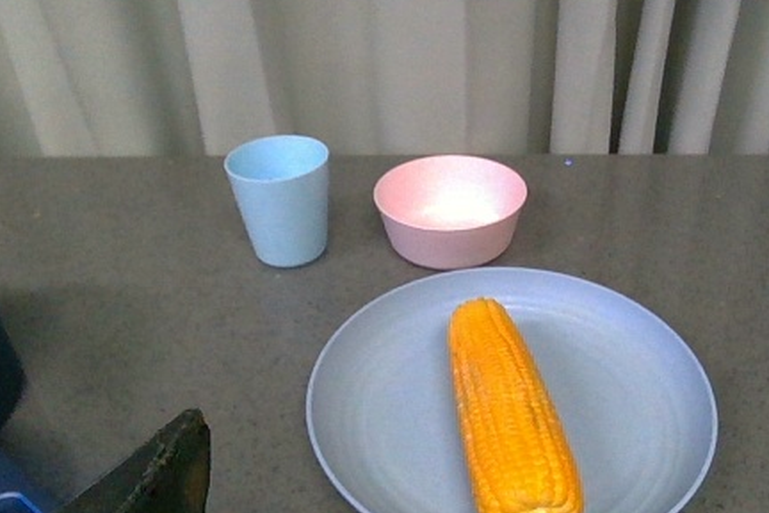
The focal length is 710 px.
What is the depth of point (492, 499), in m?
0.321
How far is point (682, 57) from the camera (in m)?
0.660
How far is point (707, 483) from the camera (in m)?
0.371
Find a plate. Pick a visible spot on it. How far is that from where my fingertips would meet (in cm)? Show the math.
Where the fingertips would meet: at (497, 425), depth ≈ 10.0 cm
Plate: at (629, 387), depth ≈ 41.9 cm
Forward = object depth - fingertip depth = 41.9 - 10.0 = 31.9 cm
Right of the fingertips ≈ 10.3 cm
Down from the fingertips ≈ 4.9 cm
Total distance = √(forward² + right² + down²) = √(31.9² + 10.3² + 4.9²) = 33.9 cm
